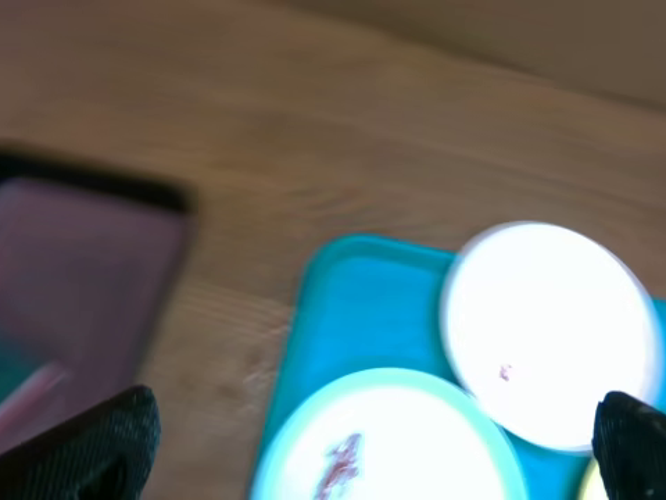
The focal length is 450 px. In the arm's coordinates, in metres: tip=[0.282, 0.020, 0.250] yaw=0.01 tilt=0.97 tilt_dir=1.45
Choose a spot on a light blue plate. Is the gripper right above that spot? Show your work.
Light blue plate: at (378, 377)
Going straight down, the gripper lands at: (309, 471)
Error right in the image ≈ 0.045 m
Error up in the image ≈ 0.063 m
Image right, in the arm's axes = (cos(yaw), sin(yaw)) = (cos(0.01), sin(0.01)) = (1.000, 0.010)
Image up, in the arm's axes = (-sin(yaw), cos(yaw)) = (-0.010, 1.000)
Move = error right × image right + error up × image up = 0.045 × (1.000, 0.010) + 0.063 × (-0.010, 1.000) = (0.044, 0.063) m
Target = tip + move = (0.282, 0.020) + (0.044, 0.063) = (0.326, 0.083) m
Distance to move = √(0.044² + 0.063²) = 0.077 m
Lined up (within 0.02 m)? 0.077 ≥ 0.02, so no
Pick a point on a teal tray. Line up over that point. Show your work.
Teal tray: at (365, 327)
Going straight down, the gripper lands at: (309, 471)
Error right in the image ≈ 0.038 m
Error up in the image ≈ 0.108 m
Image right, in the arm's axes = (cos(yaw), sin(yaw)) = (cos(0.01), sin(0.01)) = (1.000, 0.010)
Image up, in the arm's axes = (-sin(yaw), cos(yaw)) = (-0.010, 1.000)
Move = error right × image right + error up × image up = 0.038 × (1.000, 0.010) + 0.108 × (-0.010, 1.000) = (0.037, 0.108) m
Target = tip + move = (0.282, 0.020) + (0.037, 0.108) = (0.319, 0.128) m
Distance to move = √(0.037² + 0.108²) = 0.114 m
Lined up to begin with (within 0.02 m)? 0.114 ≥ 0.02, so no
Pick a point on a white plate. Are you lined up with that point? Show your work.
White plate: at (550, 334)
Going straight down, the gripper lands at: (309, 471)
Error right in the image ≈ 0.198 m
Error up in the image ≈ 0.109 m
Image right, in the arm's axes = (cos(yaw), sin(yaw)) = (cos(0.01), sin(0.01)) = (1.000, 0.010)
Image up, in the arm's axes = (-sin(yaw), cos(yaw)) = (-0.010, 1.000)
Move = error right × image right + error up × image up = 0.198 × (1.000, 0.010) + 0.109 × (-0.010, 1.000) = (0.197, 0.111) m
Target = tip + move = (0.282, 0.020) + (0.197, 0.111) = (0.479, 0.131) m
Distance to move = √(0.197² + 0.111²) = 0.226 m
Lined up (within 0.02 m)? 0.226 ≥ 0.02, so no
